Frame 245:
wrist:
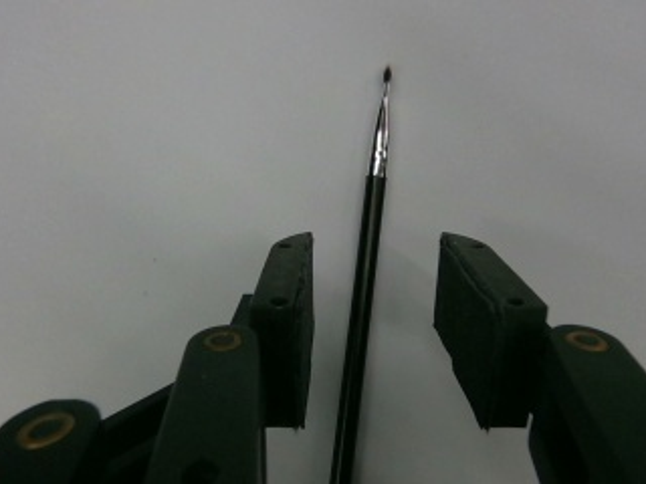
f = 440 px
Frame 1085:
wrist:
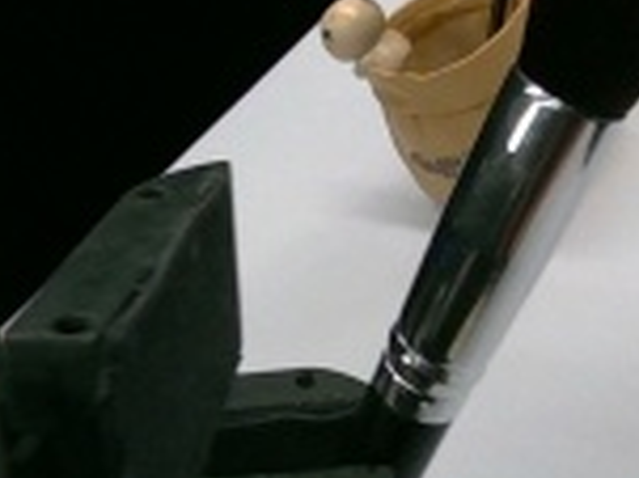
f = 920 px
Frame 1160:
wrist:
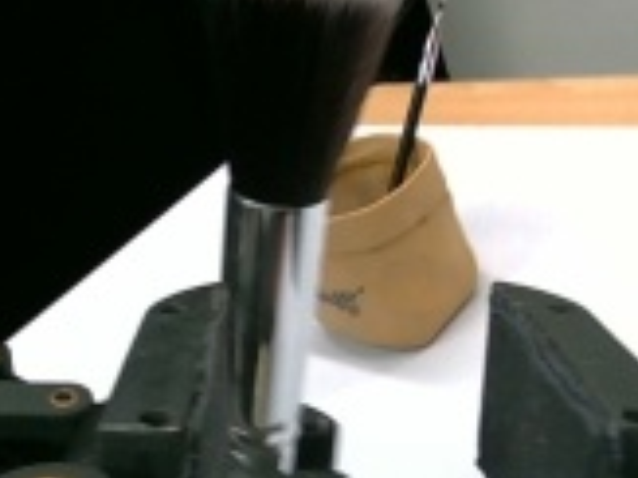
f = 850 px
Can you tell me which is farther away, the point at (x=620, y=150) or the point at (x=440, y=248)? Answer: The point at (x=620, y=150)
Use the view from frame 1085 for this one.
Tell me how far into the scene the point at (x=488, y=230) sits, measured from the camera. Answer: 10.8 cm
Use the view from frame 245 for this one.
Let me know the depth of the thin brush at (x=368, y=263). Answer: 12.7 cm
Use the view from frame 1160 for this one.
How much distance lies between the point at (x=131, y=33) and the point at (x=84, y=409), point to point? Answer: 123.3 cm
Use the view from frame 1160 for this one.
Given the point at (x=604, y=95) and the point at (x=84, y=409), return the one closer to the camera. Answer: The point at (x=84, y=409)
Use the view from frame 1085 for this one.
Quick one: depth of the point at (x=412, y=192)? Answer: 42.3 cm
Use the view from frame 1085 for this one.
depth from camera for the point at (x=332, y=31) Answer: 34.8 cm
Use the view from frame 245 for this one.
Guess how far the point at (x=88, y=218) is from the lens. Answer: 13.1 cm
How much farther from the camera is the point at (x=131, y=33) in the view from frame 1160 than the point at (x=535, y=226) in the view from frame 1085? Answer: 119.7 cm
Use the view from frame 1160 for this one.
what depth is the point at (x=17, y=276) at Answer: 122.9 cm
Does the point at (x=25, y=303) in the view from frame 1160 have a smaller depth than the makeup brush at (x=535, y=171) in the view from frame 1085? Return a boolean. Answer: False
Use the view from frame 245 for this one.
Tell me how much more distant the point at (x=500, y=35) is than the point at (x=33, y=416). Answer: 8.1 cm
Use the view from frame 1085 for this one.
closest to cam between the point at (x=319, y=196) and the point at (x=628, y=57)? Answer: The point at (x=628, y=57)
